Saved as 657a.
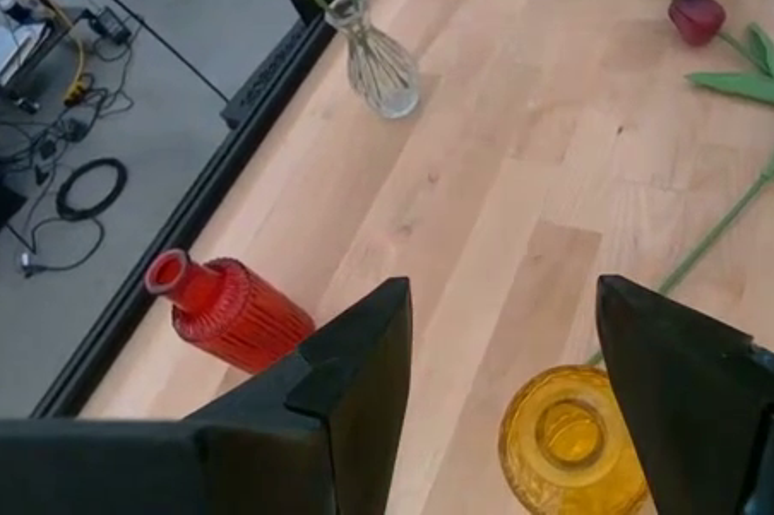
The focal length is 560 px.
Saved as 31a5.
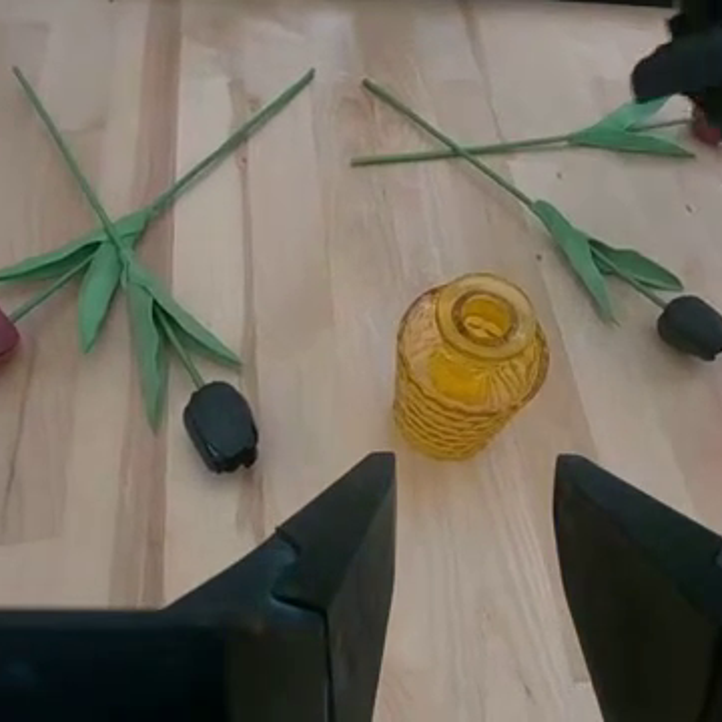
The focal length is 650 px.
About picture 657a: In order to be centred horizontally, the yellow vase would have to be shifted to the left.
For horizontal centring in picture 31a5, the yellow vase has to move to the left.
